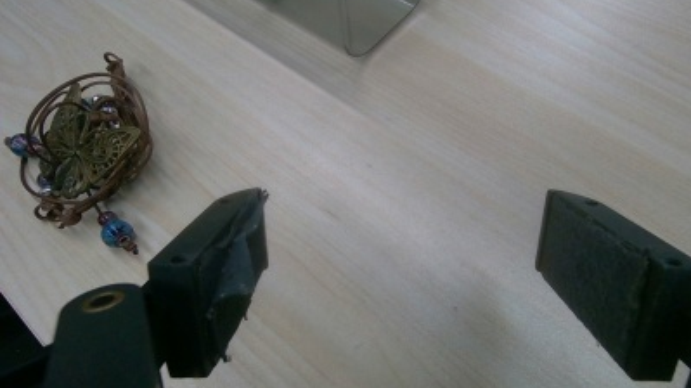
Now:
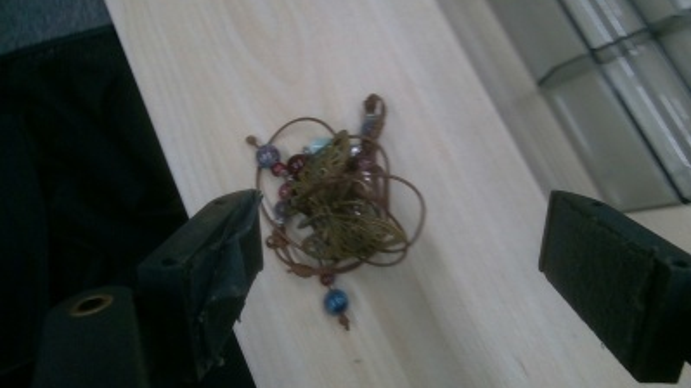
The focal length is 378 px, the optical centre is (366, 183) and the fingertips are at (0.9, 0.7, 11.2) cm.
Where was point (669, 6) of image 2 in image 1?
out of view
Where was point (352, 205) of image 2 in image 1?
[93, 133]
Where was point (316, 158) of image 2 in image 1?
[54, 115]
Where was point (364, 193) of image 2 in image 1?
[100, 116]
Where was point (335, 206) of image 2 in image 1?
[79, 143]
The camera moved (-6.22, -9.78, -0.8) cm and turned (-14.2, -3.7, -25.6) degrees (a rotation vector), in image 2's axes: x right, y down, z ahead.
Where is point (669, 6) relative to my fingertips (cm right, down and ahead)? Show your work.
Match in image 1: out of view, so can't triangulate
Depth ≈ 17.9 cm
Right of the camera ≈ 14.5 cm
Down from the camera ≈ -8.5 cm
From the fingertips = (right, down, depth) - fingertips = (14.5, -8.5, 17.9) - (0.9, 0.7, 11.2) = (13.6, -9.2, 6.7) cm
Would closing now pinch that exact spot? no
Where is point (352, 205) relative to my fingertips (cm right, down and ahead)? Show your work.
Match in image 1: (93, 133)
Lens distortion: small
With the camera's turn undone = (93, 133) rotated by (14.2, 3.7, 25.6) degrees = (173, -79)
Disparity in y = -79 - 205 = -284 px
Pixels from centre = -79 - 183 = -262 px
Depth = (focal length * move down - pixels from centre * move ahead) / disparity = (378 * (-9.78) - (-262) * (-0.8)) / (-284) = (-3696.84 - 209.6) / (-284) = -3906.44 / (-284) = 13.8 cm
Right of the camera = (x - centre x) * depth / focal length = (352 - 366) * 13.8 / 378 = -0.5 cm
Down from the camera = (y - centre y) * depth / focal length = (205 - 183) * 13.8 / 378 = 0.8 cm
From the fingertips = (right, down, depth) - fingertips = (-0.5, 0.8, 13.8) - (0.9, 0.7, 11.2) = (-1.4, 0.1, 2.6) cm
Would closing now pinch that exact spot? no
